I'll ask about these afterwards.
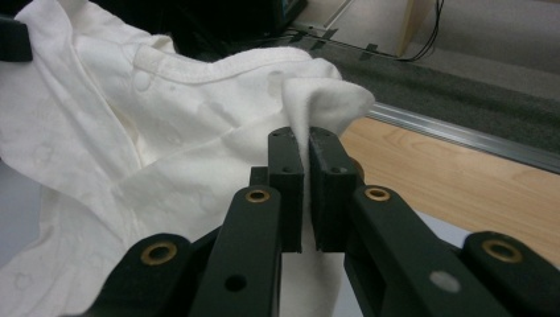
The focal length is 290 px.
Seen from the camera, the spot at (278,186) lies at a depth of 8.1 cm.
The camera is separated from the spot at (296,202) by 8.2 cm.
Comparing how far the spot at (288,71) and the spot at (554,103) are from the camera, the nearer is the spot at (288,71).
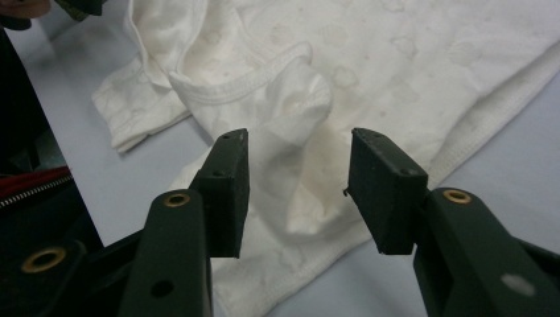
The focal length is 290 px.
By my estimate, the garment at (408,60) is 16.2 cm from the camera.
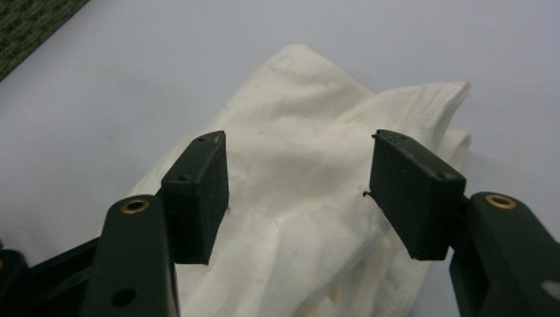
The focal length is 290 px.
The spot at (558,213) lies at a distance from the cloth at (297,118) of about 12.4 cm.
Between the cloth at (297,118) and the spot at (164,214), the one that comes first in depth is the spot at (164,214).
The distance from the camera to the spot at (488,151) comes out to 14.7 cm.
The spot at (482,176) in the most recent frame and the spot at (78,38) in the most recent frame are 39.9 cm apart.
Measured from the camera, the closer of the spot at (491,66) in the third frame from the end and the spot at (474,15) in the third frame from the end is the spot at (491,66) in the third frame from the end.
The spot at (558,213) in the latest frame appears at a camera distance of 12.7 cm.
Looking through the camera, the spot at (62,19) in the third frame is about 34.2 cm away.
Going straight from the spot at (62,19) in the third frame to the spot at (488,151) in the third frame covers 44.7 cm.
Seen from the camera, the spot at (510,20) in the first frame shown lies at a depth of 150.8 cm.
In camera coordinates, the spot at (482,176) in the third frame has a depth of 14.1 cm.
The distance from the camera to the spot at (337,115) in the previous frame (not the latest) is 15.8 cm.
